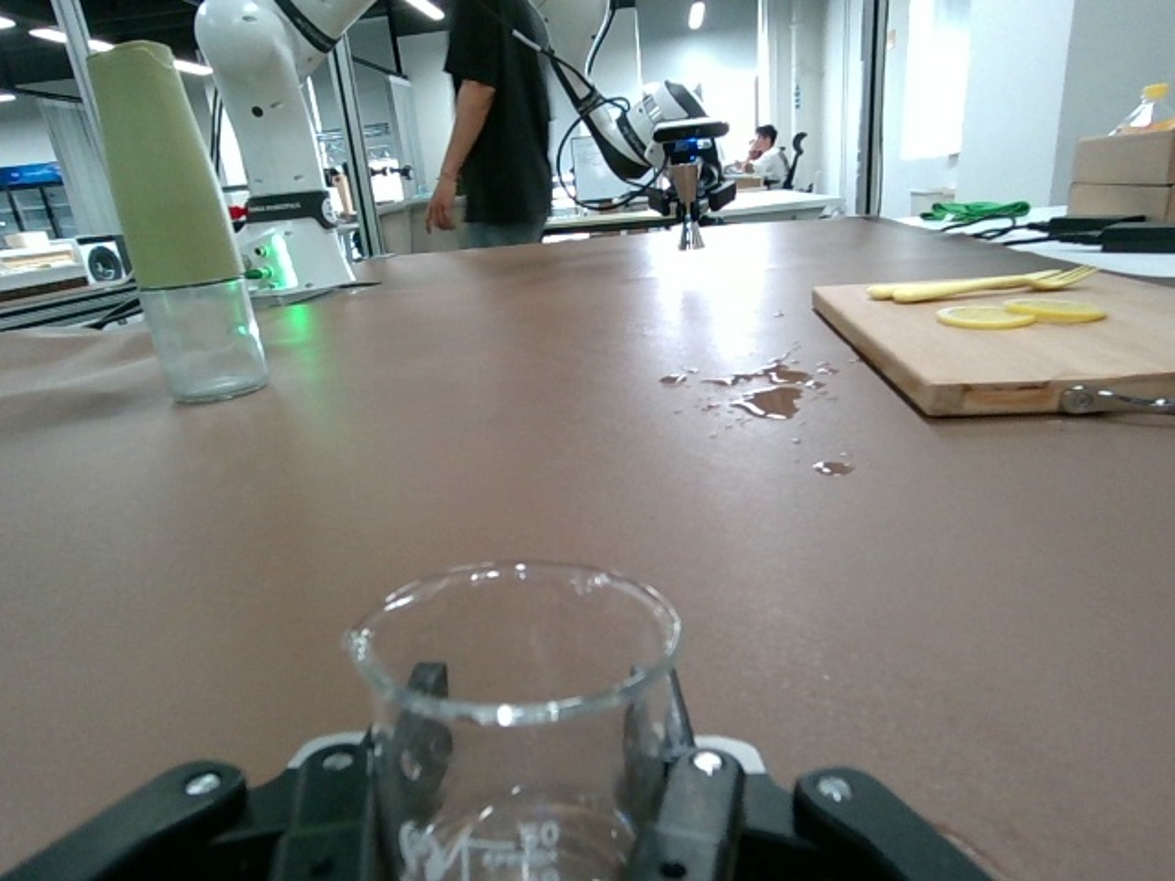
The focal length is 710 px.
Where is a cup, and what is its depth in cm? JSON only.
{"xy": [520, 683], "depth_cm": 14.9}
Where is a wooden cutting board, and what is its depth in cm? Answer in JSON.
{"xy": [957, 371], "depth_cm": 35.5}
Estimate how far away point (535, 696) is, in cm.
15.0
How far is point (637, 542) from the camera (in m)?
0.254
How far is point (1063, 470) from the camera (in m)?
0.278
